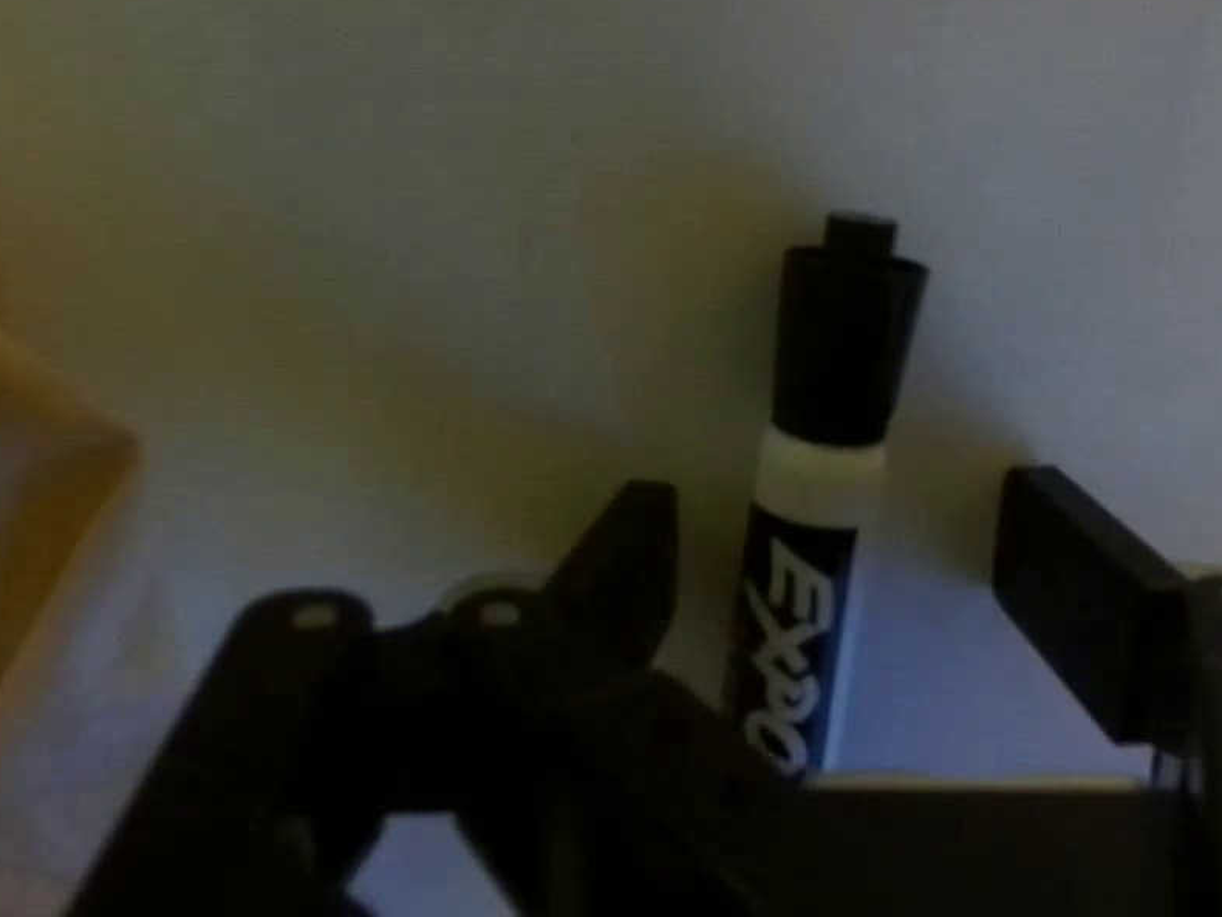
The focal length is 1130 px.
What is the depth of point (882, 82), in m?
0.146
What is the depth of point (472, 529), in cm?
15.8
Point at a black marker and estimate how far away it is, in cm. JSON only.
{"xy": [845, 345], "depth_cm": 13.9}
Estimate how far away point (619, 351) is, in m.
0.152
